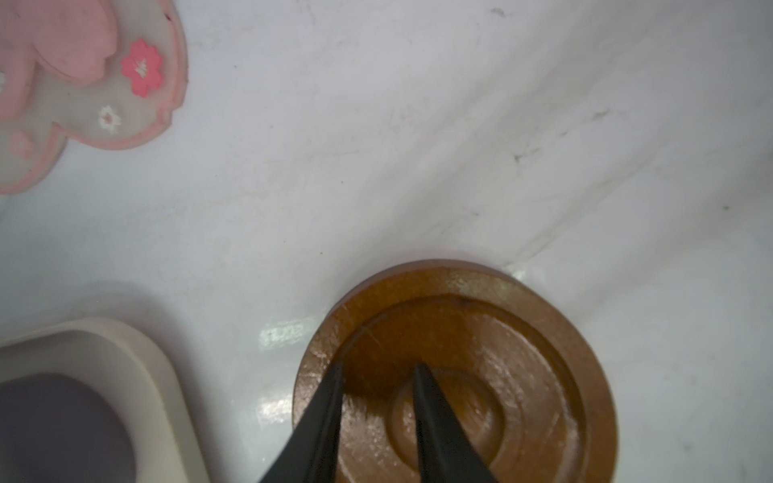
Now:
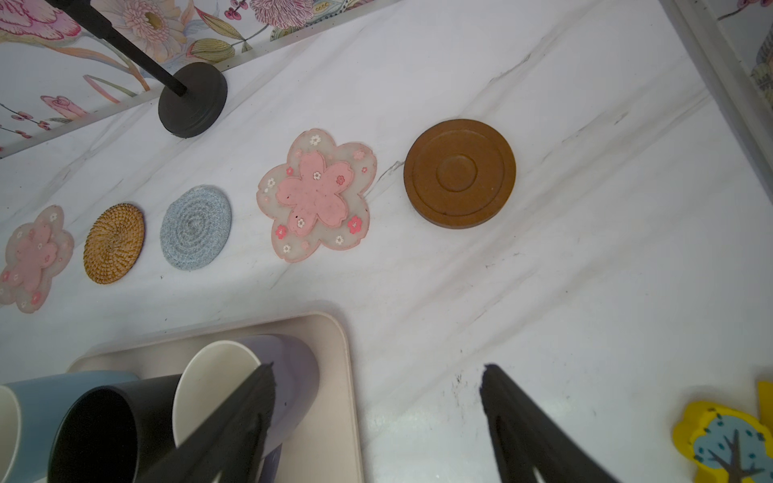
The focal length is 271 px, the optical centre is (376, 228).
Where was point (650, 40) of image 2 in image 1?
out of view
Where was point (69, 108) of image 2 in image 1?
out of view
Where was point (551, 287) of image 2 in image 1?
[689, 198]
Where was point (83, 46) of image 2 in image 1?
out of view
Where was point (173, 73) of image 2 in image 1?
out of view
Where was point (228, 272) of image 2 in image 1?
out of view
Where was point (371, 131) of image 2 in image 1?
out of view
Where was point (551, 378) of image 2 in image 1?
[658, 411]
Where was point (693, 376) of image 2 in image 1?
out of view
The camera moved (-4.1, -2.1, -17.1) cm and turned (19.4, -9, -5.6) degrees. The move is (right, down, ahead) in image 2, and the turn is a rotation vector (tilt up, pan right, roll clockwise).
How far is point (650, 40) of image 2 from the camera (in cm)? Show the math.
Match in image 1: out of view, so can't triangulate
Depth ≈ 26.4 cm
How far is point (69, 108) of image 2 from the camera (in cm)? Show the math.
Match in image 1: out of view, so can't triangulate
Depth ≈ 49.1 cm
